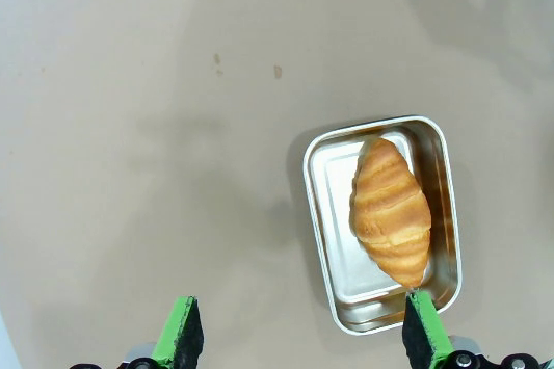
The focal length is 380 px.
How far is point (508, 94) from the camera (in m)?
0.358
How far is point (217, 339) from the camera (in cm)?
37.3
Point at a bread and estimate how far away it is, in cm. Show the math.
Location: (390, 210)
Edges: (391, 143), (391, 278)
Span in the image = 278 - 143 = 135 px
Actual span ≈ 12.5 cm
Depth = focal length × actual span / span in the image = 380 × 12.5 / 135 = 35.2 cm
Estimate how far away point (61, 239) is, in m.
0.346
